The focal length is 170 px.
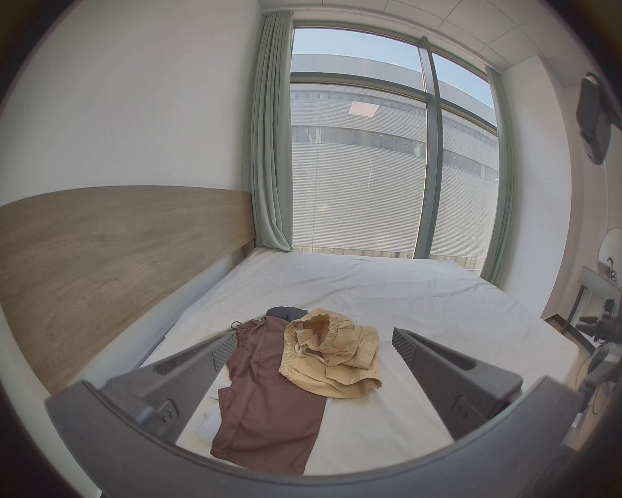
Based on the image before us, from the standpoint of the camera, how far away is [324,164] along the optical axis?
4.577 ft

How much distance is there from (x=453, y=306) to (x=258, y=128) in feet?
5.67

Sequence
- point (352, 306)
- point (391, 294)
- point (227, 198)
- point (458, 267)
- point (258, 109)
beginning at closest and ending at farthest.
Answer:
1. point (352, 306)
2. point (391, 294)
3. point (227, 198)
4. point (258, 109)
5. point (458, 267)

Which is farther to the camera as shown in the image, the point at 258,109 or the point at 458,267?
the point at 458,267

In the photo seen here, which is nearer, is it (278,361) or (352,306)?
(278,361)

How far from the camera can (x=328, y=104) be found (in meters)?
1.24

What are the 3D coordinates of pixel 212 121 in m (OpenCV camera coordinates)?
(-0.548, -0.709, 0.709)

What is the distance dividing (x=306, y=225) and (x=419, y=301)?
3.629ft

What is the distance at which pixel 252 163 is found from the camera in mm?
1164

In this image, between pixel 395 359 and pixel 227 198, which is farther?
pixel 227 198

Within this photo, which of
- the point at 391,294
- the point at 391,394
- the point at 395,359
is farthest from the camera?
the point at 391,294

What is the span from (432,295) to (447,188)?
1.18m

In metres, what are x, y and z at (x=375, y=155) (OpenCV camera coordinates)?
(0.592, -0.856, 1.353)

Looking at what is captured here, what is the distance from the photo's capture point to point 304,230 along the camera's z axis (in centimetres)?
155.0

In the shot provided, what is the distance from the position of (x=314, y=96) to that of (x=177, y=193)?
1481mm

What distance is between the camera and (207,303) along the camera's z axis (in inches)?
23.85

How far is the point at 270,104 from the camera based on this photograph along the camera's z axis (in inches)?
40.85

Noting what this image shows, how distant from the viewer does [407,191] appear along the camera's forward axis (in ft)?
4.66

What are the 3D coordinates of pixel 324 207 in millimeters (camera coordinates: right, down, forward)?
(124, -380, 1497)

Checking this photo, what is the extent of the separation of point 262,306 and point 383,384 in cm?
50.9

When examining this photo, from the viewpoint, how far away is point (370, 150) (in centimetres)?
134.4

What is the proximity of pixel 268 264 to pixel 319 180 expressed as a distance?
86.8cm

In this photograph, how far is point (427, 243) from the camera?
141.4 cm
